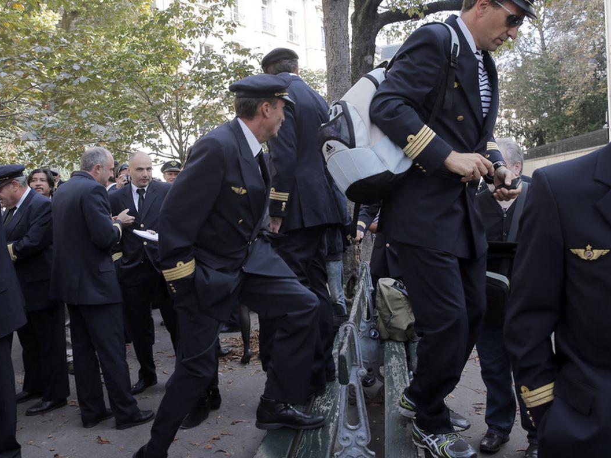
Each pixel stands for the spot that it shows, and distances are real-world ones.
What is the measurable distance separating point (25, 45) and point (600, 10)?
1354 inches

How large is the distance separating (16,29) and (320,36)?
37209 millimetres

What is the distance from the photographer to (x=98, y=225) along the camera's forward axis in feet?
17.4

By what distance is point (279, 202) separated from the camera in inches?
184

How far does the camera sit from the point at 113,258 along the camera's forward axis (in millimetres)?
7020

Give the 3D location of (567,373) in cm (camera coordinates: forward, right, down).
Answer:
(194, 83, 46)

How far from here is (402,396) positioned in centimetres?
399

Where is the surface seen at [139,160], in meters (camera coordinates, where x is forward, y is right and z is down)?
(7.17, -1.95, -0.80)

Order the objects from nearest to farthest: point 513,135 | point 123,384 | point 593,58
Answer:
point 123,384 < point 593,58 < point 513,135

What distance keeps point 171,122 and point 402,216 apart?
1184cm

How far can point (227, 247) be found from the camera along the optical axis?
13.1 feet

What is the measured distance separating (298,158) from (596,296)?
3342 mm

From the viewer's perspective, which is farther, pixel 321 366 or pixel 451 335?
pixel 321 366

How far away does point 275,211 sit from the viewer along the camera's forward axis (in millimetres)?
4688

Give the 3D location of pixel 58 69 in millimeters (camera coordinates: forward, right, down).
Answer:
(10524, -4250, -2749)

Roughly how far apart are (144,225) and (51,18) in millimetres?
12102

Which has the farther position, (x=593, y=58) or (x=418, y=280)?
(x=593, y=58)

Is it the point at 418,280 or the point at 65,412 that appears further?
the point at 65,412

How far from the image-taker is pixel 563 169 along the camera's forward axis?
2012 mm

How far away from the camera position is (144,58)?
12.8m

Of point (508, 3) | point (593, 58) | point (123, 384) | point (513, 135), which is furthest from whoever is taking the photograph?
point (513, 135)

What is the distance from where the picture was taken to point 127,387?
17.3ft

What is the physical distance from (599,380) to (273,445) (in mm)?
2602
